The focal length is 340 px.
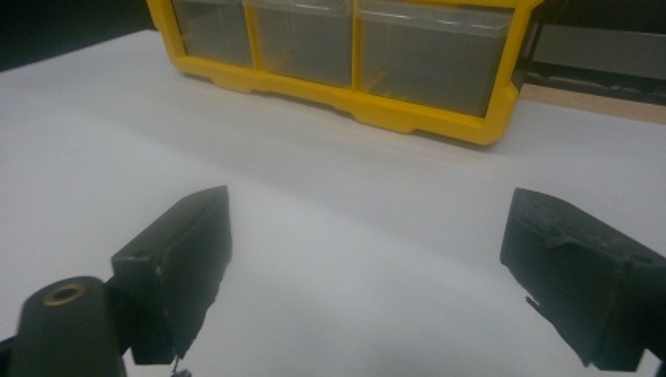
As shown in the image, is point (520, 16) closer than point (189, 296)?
No

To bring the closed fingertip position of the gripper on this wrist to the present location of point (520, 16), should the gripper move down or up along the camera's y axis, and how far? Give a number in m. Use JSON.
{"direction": "up", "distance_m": 0.118}

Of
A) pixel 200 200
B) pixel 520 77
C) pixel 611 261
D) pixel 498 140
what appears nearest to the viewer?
pixel 611 261

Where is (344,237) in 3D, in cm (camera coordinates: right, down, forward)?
(0.8, 3.2, 22.2)

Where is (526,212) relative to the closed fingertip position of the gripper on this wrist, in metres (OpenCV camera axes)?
(0.037, -0.001, -0.033)

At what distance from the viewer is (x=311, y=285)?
19.5 centimetres

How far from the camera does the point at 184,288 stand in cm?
7.0

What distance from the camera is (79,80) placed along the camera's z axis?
443 mm

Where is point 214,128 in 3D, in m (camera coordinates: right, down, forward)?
(-0.116, -0.059, 0.336)

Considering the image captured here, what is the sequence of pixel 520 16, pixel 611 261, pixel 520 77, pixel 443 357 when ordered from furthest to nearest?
pixel 520 77
pixel 520 16
pixel 443 357
pixel 611 261

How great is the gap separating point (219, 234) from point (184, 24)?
0.396m

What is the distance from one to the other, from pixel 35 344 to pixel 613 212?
29.2cm

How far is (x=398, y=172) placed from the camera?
0.889ft

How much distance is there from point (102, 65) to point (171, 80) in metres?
0.141

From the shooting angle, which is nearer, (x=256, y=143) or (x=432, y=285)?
(x=432, y=285)

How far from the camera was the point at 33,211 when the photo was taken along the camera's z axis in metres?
0.251

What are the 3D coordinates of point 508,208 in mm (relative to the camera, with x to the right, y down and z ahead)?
(122, 14, 236)

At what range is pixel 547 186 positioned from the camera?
251 millimetres

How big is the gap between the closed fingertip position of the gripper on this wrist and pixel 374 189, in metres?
0.146

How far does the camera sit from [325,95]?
33.5 centimetres

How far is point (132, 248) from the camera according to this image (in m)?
0.064

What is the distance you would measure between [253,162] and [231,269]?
0.359ft

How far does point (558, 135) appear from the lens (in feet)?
0.979

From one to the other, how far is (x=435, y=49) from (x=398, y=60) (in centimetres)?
3.3

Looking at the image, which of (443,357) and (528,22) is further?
(528,22)

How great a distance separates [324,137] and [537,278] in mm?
252

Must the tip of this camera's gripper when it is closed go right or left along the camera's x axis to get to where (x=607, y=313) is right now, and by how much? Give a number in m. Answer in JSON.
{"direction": "right", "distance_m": 0.042}
